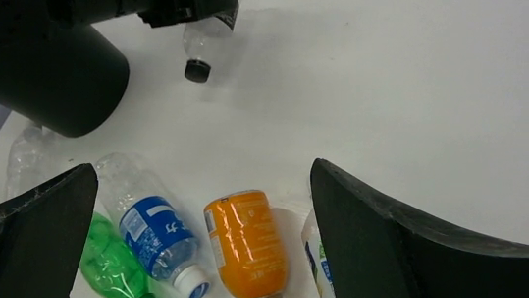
(1) If the orange bottle at x=248, y=249 stays put, which way does the green bottle at x=111, y=268 go to reach it, right or left?
A) right B) left
Solution: A
(2) From the black cap at x=196, y=71, in which camera directions and by how much does the orange bottle at x=248, y=249 lie? Left/right, up/down, forward/back please.
A) right by 0.052 m, up by 0.169 m, back by 0.144 m B) left by 0.052 m, down by 0.169 m, back by 0.144 m C) left by 0.052 m, up by 0.169 m, back by 0.144 m D) right by 0.052 m, down by 0.169 m, back by 0.144 m
Solution: D
(3) From the camera's view, does the blue label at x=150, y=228 sit to the right or to the left of the orange bottle at x=248, y=249?
A) left B) right
Solution: A
